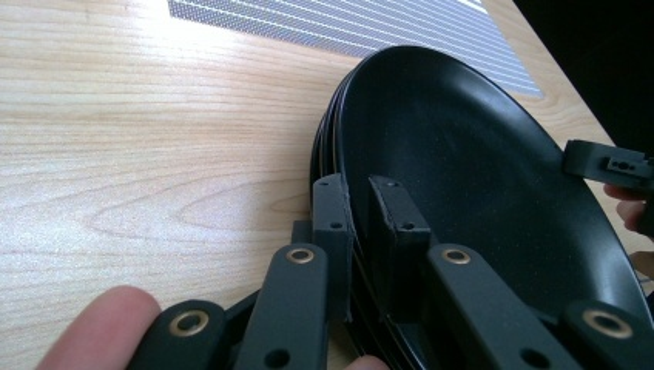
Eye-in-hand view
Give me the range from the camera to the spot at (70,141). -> ~0.122 m
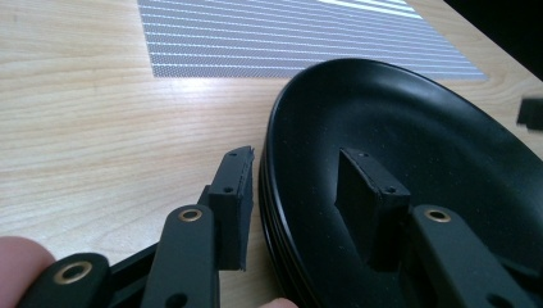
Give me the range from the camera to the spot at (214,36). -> ~0.245 m
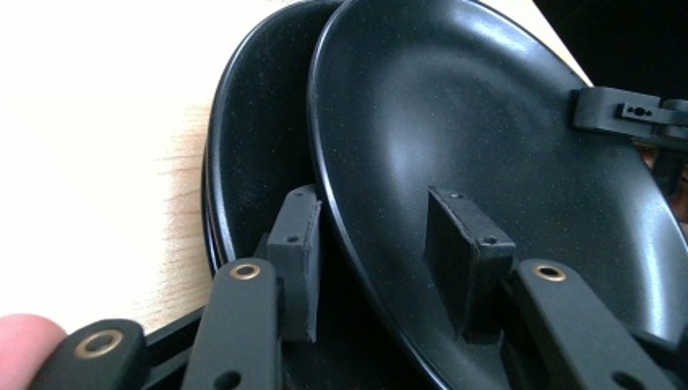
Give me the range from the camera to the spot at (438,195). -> ~0.097 m
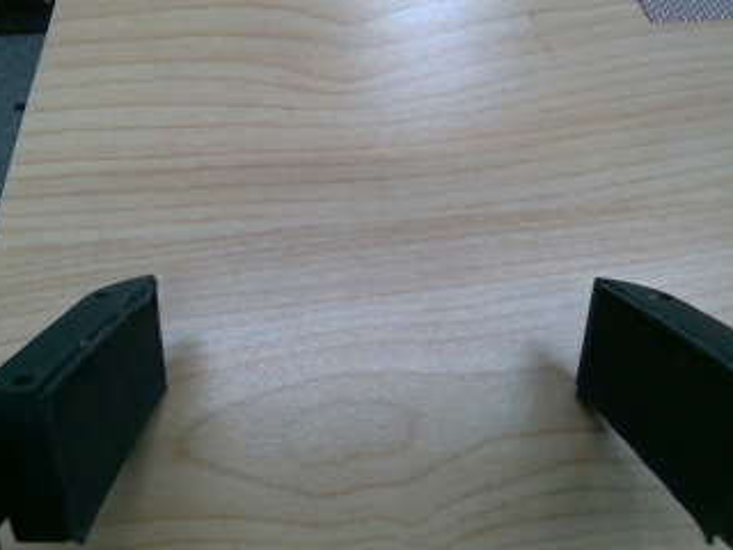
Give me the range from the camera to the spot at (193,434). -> ~0.094 m
